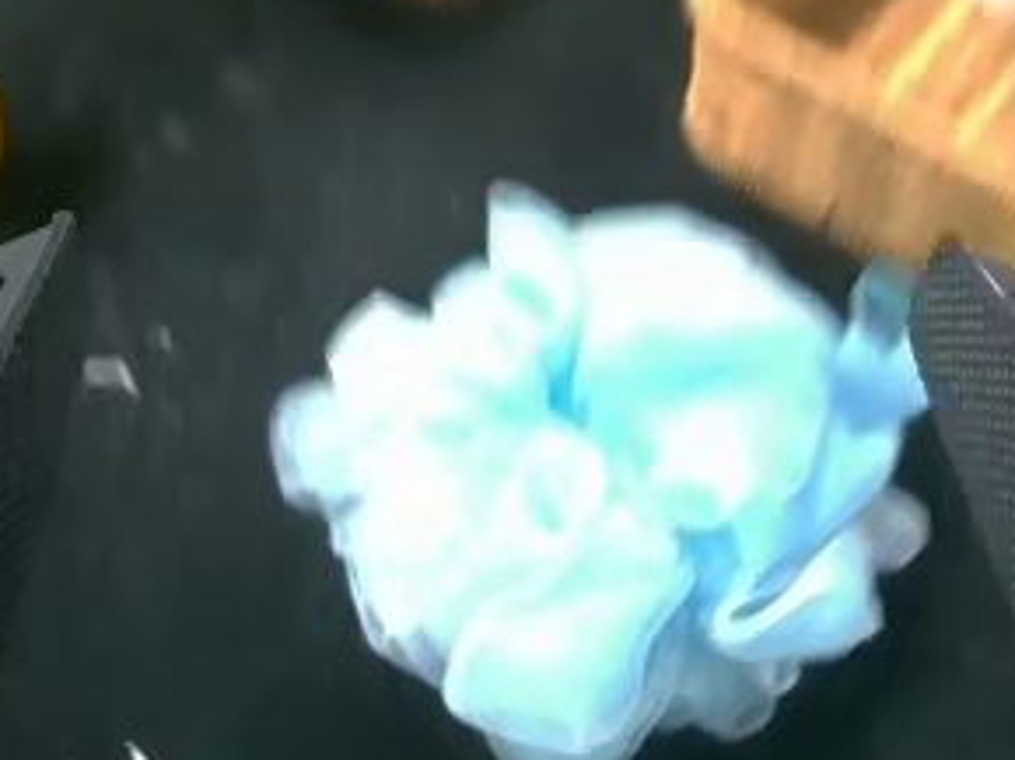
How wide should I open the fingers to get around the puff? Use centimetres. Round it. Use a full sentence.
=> To fit around the puff, the fingers should spread 13 centimetres.
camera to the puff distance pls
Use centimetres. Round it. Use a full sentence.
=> From the viewpoint of this photo, the puff is 25 centimetres away.
